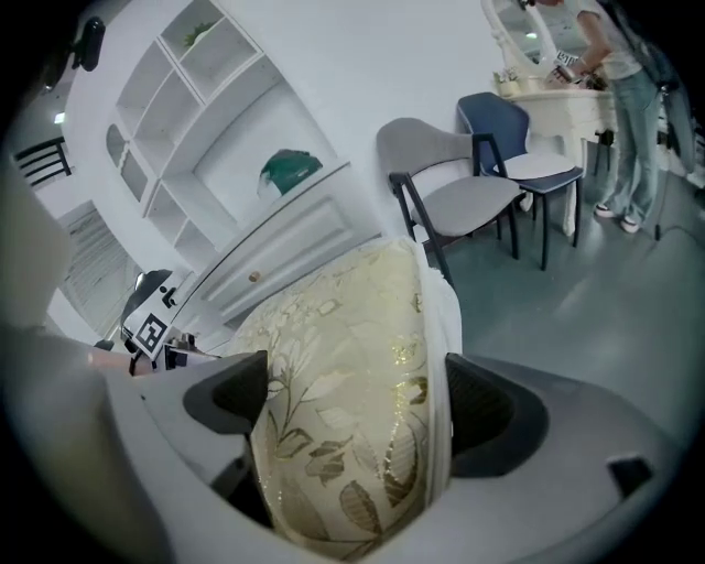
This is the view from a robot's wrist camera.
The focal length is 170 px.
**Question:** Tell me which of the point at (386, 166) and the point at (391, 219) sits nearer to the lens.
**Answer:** The closer one is the point at (386, 166).

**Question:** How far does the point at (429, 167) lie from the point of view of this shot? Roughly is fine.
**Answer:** Around 73 centimeters.

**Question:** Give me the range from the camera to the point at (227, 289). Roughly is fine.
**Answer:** Its depth is about 39 centimeters.

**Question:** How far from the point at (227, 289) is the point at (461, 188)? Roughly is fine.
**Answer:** Close to 94 centimeters.

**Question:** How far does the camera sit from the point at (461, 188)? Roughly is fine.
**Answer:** Somewhere near 61 centimeters.

